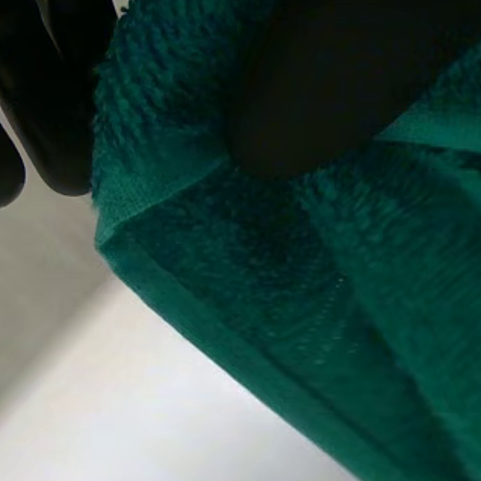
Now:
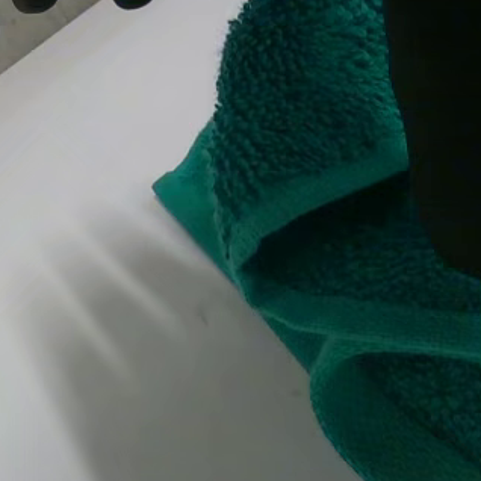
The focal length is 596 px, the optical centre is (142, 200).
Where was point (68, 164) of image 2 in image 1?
[212, 474]
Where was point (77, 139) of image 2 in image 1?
[209, 435]
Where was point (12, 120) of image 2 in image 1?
[112, 394]
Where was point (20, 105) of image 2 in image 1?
[113, 371]
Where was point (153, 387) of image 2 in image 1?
out of view
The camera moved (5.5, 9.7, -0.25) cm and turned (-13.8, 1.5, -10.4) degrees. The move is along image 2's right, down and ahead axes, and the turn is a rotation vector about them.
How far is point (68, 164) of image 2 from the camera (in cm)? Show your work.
Match in image 1: (212, 474)
Lens distortion: small
Corrected for the turn = (212, 474) rotated by (13.8, -1.5, 10.4) degrees = (157, 321)
Disparity in y = 321 - 164 = 157 px
Pixels from centre = 321 - 200 = 121 px
Depth = (focal length · move down - pixels from centre · move ahead) / disparity = (596 · 9.7 - 121 · (-0.25)) / 157 = (5781.2 - (-30.25)) / 157 = 5811.45 / 157 = 37.0 cm
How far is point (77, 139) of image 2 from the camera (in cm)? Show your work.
Match in image 1: (209, 435)
Lens distortion: small
Corrected for the turn = (209, 435) rotated by (13.8, -1.5, 10.4) degrees = (161, 287)
Disparity in y = 287 - 139 = 148 px
Pixels from centre = 287 - 200 = 87 px
Depth = (focal length · move down - pixels from centre · move ahead) / disparity = (596 · 9.7 - 87 · (-0.25)) / 148 = (5781.2 - (-21.75)) / 148 = 5802.95 / 148 = 39.2 cm
